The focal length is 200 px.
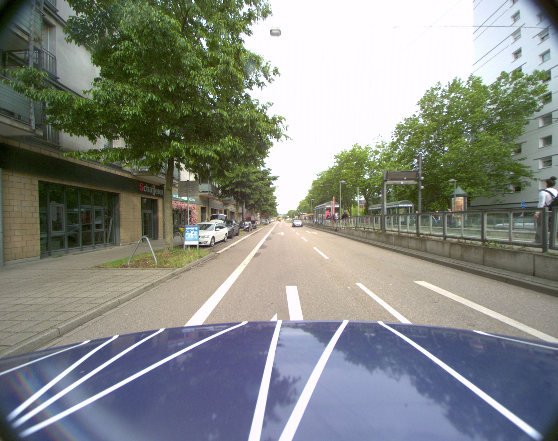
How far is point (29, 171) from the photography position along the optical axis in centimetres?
690

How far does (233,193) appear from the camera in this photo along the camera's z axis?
23.1 metres

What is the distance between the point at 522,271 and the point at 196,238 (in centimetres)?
1036

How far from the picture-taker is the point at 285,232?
2401cm

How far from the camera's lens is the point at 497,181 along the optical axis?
25.9m

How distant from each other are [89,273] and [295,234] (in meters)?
15.8

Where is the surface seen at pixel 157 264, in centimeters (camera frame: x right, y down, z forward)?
(-437, 147, 697)

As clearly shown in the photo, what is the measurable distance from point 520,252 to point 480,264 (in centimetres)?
86

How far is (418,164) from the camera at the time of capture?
36.4 meters

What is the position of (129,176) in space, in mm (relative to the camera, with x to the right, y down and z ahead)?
(-8986, -2767, 11722)

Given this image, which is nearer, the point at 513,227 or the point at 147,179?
the point at 513,227

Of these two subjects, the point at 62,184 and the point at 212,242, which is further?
the point at 212,242

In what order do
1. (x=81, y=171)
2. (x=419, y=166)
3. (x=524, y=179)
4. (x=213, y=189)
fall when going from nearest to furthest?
1. (x=81, y=171)
2. (x=213, y=189)
3. (x=524, y=179)
4. (x=419, y=166)

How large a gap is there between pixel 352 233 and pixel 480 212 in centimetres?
3519

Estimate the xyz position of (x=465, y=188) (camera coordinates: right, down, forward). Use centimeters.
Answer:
(2520, -463, 2658)

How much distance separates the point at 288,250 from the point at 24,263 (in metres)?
10.2

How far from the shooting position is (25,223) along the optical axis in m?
6.89

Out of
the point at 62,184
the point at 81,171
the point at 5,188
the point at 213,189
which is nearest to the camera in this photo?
the point at 5,188

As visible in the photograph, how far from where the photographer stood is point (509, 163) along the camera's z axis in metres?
25.8

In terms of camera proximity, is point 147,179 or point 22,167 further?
point 147,179

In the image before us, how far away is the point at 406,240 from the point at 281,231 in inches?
705

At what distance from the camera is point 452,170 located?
84.6 ft

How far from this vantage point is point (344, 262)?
7.31 meters
